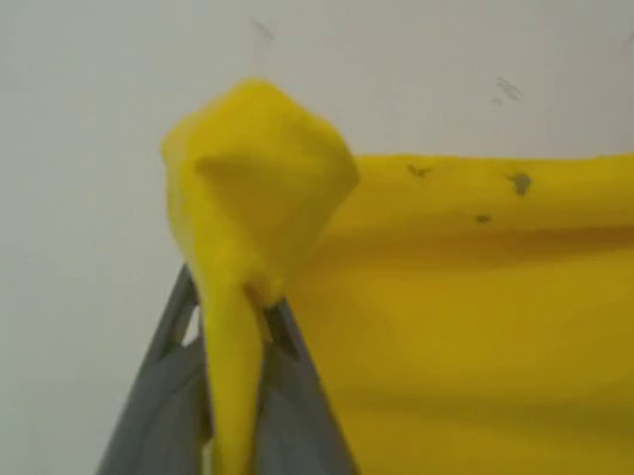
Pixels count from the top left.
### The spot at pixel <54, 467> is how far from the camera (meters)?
Estimated at 0.306 m.

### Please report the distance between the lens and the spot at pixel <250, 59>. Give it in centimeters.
Estimated at 26.5 cm.

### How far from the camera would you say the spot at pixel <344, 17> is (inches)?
10.7 in from the camera.

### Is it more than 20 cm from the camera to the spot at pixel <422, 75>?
Yes.

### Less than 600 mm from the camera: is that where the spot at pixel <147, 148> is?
Yes.

